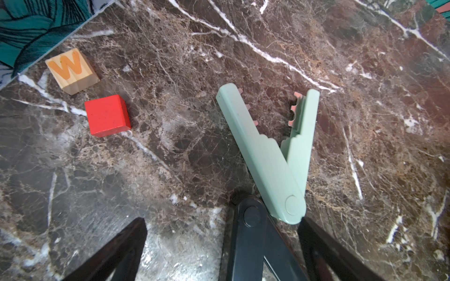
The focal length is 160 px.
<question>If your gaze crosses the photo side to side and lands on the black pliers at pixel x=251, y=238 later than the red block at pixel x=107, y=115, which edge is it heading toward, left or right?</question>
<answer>Right.</answer>
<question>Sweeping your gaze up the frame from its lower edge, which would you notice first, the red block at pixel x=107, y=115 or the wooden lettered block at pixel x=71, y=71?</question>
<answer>The red block.</answer>
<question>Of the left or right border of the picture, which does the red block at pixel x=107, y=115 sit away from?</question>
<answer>Right.</answer>
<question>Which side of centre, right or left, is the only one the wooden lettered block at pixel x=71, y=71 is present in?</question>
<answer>Left.</answer>
